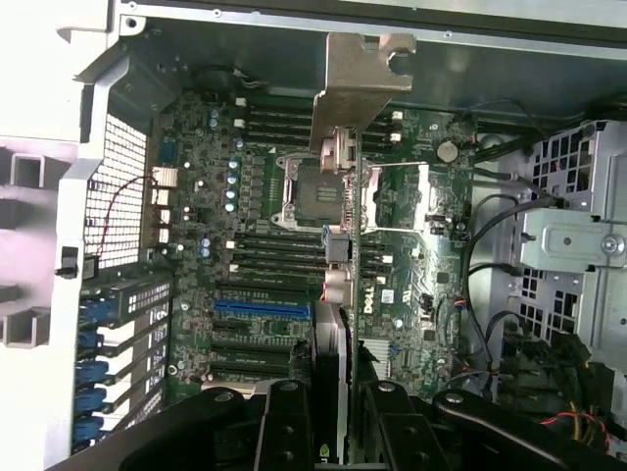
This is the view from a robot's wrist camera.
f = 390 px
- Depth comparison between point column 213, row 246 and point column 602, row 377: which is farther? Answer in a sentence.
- In this photo, of point column 213, row 246 and point column 602, row 377, the more distant one is point column 213, row 246.
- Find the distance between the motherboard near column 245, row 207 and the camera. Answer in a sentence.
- The camera sees the motherboard near column 245, row 207 at a depth of 37.6 cm.
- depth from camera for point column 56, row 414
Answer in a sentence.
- Point column 56, row 414 appears at a camera distance of 23.0 cm.
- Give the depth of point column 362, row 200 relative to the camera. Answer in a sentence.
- From the lens, point column 362, row 200 is about 37.5 cm away.
